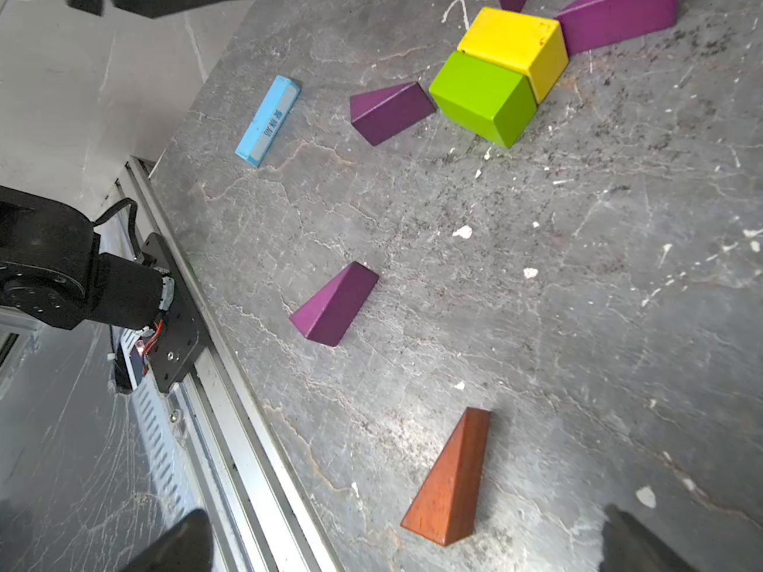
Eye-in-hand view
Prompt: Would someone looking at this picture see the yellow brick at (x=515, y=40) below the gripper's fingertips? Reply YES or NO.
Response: NO

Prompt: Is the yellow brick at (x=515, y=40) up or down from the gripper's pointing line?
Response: up

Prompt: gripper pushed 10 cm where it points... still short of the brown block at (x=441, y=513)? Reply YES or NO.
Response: NO

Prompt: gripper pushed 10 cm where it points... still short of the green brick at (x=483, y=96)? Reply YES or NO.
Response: YES

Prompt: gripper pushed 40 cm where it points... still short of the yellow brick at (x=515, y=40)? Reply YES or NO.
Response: NO

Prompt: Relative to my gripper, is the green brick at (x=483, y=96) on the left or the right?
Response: right

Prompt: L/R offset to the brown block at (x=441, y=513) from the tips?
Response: right: 1.1 cm

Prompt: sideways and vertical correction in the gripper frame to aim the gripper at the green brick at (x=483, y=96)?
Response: right: 3.9 cm and up: 8.6 cm

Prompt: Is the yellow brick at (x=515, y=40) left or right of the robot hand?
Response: right

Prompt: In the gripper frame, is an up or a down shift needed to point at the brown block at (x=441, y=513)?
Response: down

